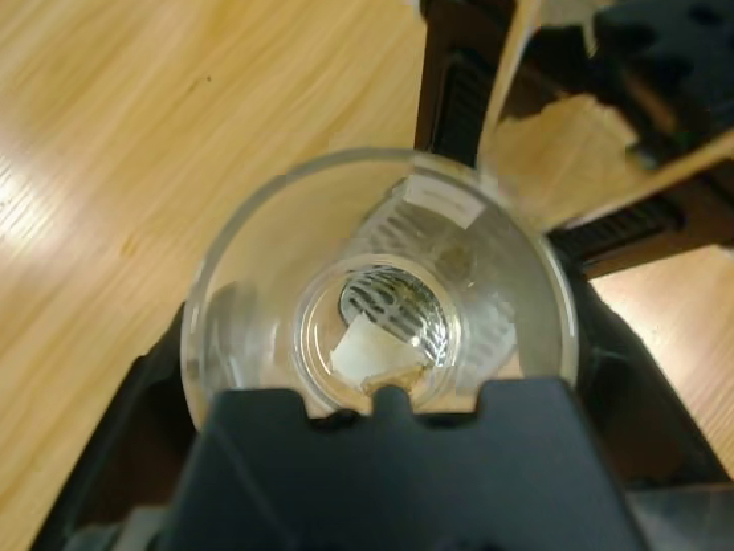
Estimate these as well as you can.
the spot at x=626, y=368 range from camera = 0.077 meters
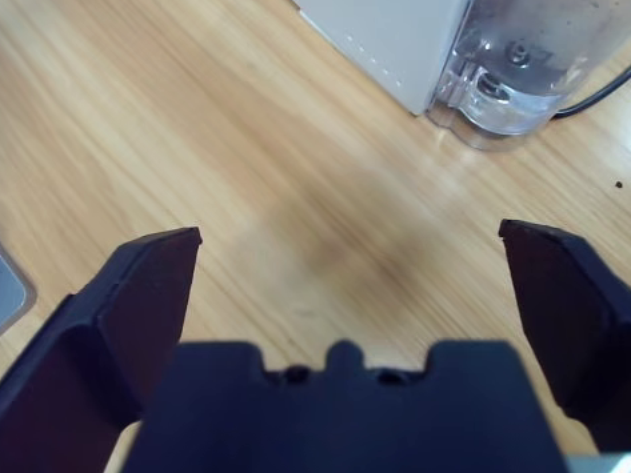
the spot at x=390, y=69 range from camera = 0.265 meters
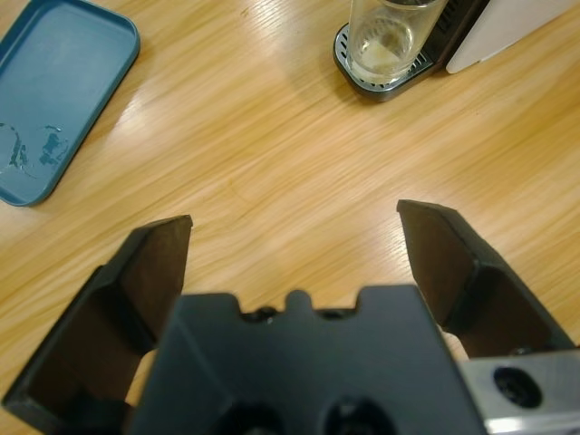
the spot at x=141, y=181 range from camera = 0.284 meters
